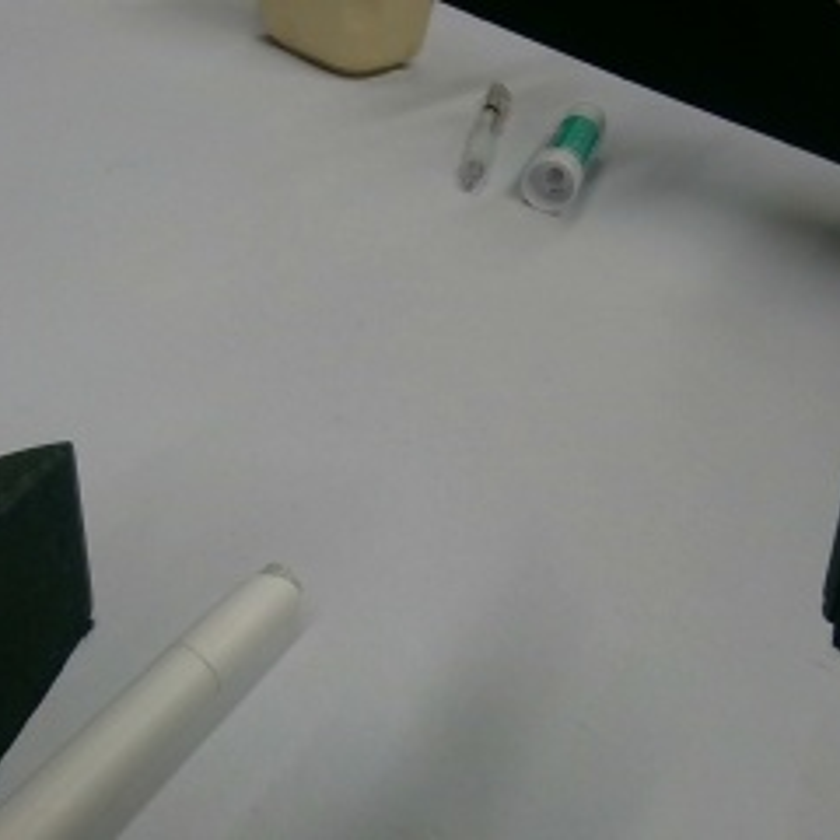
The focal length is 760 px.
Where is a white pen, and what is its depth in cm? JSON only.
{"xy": [155, 708], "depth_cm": 14.2}
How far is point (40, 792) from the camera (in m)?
0.129
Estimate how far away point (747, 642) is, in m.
0.189
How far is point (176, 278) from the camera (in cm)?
25.0
